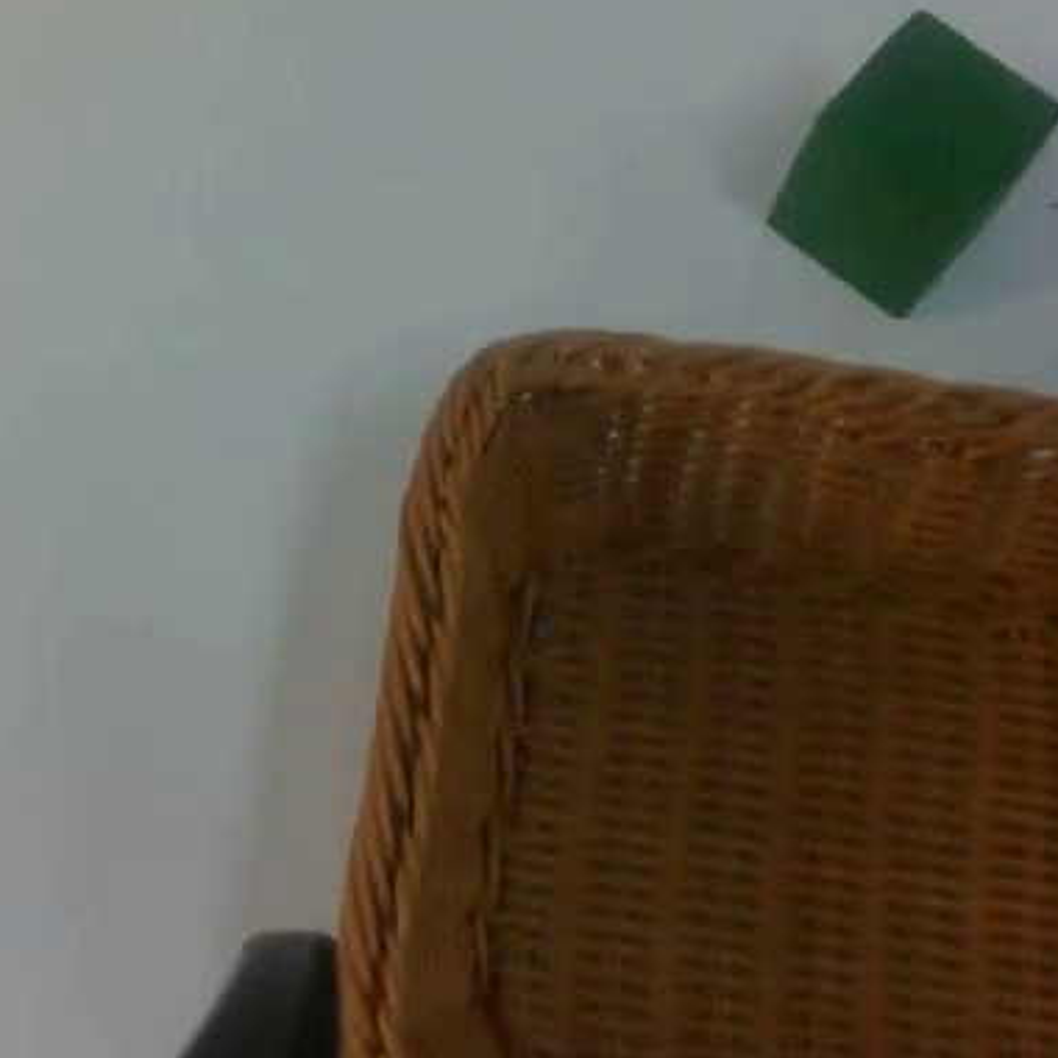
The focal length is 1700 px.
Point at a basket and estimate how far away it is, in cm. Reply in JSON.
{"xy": [811, 867], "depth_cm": 41.3}
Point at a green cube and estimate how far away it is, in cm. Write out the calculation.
Pixel: (906, 165)
Edges: (831, 103), (988, 218)
Span in pixels = √((988 − 831)² + (218 − 103)²) = 195 px
Physical span ≈ 5.0 cm
Distance = focal length × physical span / span in pixels = 1700 × 5.0 / 195 = 43.6 cm
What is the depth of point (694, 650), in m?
0.43
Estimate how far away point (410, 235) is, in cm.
48.3
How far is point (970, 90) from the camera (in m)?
0.45
